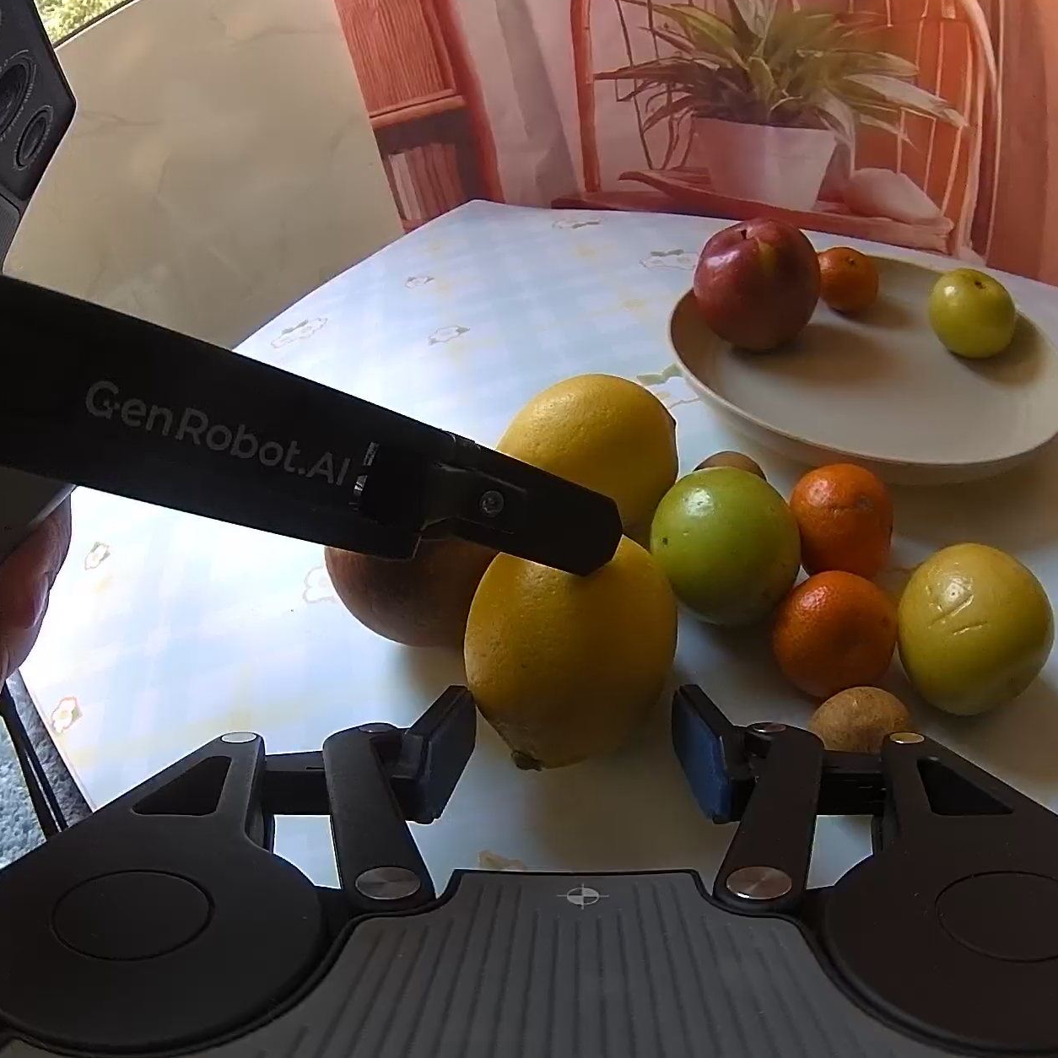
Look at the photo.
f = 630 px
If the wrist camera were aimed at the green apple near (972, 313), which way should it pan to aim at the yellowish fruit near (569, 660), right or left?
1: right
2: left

2

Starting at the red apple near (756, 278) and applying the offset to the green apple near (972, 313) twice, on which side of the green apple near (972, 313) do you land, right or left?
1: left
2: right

2

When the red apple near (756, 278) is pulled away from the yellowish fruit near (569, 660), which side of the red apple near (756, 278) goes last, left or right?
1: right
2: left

2

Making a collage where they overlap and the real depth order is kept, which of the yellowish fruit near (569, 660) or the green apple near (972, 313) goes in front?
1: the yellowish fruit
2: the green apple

1

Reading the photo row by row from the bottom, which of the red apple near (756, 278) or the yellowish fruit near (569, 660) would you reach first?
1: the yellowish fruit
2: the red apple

1

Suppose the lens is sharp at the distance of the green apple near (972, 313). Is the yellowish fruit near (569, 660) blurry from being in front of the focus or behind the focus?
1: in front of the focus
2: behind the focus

1

